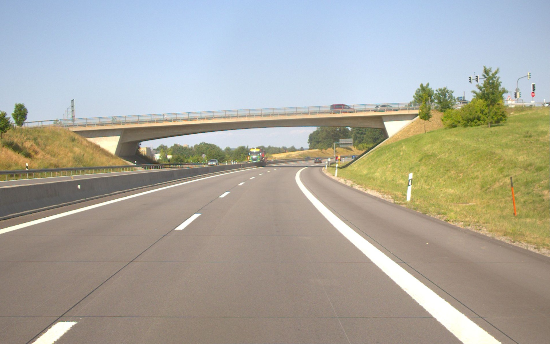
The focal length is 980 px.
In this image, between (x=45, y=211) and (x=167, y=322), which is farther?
(x=45, y=211)

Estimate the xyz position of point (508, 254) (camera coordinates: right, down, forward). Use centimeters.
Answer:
(371, 135, 1552)

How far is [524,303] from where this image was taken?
10.3m

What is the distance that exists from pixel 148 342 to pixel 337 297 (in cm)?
315

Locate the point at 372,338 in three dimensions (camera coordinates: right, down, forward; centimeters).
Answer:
(83, 141, 824)

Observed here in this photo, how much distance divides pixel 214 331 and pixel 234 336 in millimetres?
423

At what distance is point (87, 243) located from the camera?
56.1 ft

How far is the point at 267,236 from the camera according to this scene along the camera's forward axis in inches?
748

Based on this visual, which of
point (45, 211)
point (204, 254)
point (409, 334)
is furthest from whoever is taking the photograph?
point (45, 211)

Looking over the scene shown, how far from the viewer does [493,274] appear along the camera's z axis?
12909 mm

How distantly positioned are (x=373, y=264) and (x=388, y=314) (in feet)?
14.7

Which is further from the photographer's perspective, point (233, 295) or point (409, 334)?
point (233, 295)

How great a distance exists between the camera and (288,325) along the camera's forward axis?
28.9 ft

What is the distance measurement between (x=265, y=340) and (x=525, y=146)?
4726 cm

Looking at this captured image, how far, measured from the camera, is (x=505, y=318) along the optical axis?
9338mm

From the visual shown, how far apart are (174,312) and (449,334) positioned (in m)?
2.70

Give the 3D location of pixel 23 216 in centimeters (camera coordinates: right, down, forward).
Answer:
(-629, 119, 2476)

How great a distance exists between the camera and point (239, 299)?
10531mm

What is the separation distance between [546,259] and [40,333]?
8803 millimetres

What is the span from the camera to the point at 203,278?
12439 millimetres

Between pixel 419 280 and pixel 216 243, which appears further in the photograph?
pixel 216 243

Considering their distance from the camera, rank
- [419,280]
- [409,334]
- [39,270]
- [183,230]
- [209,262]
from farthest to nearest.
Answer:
1. [183,230]
2. [209,262]
3. [39,270]
4. [419,280]
5. [409,334]

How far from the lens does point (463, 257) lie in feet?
49.4
